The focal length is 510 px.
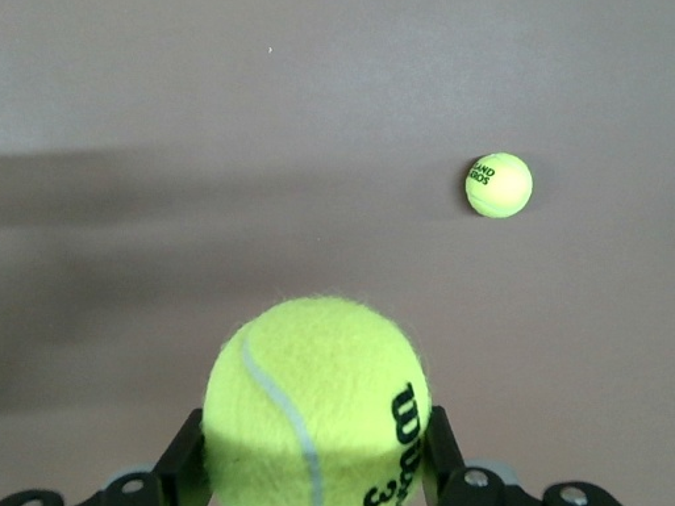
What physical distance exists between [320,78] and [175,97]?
15.6cm

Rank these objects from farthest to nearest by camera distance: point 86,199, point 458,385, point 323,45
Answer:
point 458,385
point 86,199
point 323,45

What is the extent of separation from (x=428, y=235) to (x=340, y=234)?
100 mm

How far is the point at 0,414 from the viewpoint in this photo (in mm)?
634

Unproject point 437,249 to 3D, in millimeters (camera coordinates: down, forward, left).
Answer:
(-5, 580, -114)

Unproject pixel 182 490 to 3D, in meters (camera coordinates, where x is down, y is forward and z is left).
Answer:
(0.057, 0.123, 0.037)

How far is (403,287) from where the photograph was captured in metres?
0.59

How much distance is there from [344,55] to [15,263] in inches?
17.26

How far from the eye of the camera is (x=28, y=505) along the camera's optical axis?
0.345 ft

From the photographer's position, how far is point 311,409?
0.388 ft

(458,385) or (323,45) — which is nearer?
(323,45)

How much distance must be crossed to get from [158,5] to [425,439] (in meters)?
0.53

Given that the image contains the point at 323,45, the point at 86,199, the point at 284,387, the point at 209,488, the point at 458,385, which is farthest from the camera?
the point at 458,385

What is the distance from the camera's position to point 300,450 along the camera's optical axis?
0.12 meters

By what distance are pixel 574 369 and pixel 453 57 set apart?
0.40m

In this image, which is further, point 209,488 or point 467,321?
point 467,321

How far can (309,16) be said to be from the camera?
0.52 metres

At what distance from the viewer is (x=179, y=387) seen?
0.62m

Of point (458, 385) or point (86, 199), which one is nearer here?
point (86, 199)

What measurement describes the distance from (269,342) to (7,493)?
2.372 feet

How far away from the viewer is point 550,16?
1.699 ft

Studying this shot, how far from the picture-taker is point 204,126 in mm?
549

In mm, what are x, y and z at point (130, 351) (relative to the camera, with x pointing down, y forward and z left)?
(117, 612, 245)
